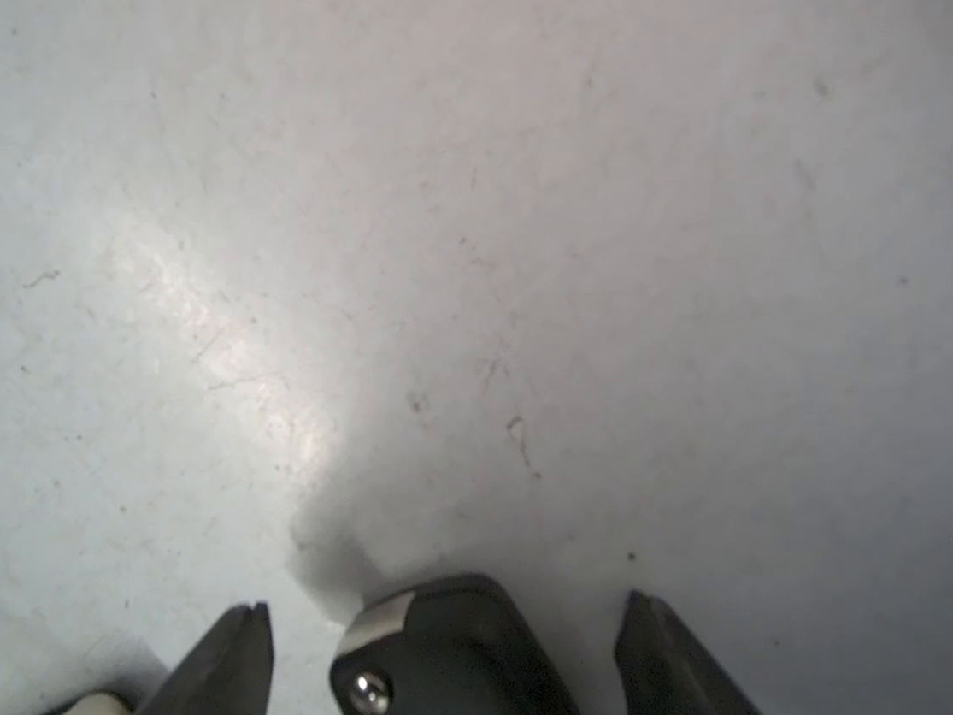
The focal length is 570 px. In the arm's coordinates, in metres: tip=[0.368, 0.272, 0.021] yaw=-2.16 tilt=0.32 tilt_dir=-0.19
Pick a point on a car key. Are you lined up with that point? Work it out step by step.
Car key: at (440, 683)
Spot straight below the gripper: (442, 636)
Offset right in the picture ≈ 0.001 m
Offset up in the picture ≈ -0.002 m
Picture right, in the arm's axes = (cos(yaw), sin(yaw)) = (cos(-2.16), sin(-2.16)) = (-0.556, -0.831)
Picture up, in the arm's axes = (-sin(yaw), cos(yaw)) = (0.831, -0.556)
Move = offset right × picture right + offset up × picture up = 0.001 × (-0.556, -0.831) + (-0.002) × (0.831, -0.556) = (-0.002, 0.000) m
Goal = tip + move = (0.368, 0.272) + (-0.002, 0.000) = (0.366, 0.272) m
Length of the move = √((-0.002)² + 0.000²) = 0.002 m
Lined up (within 0.02 m)? 0.002 < 0.02, so yes
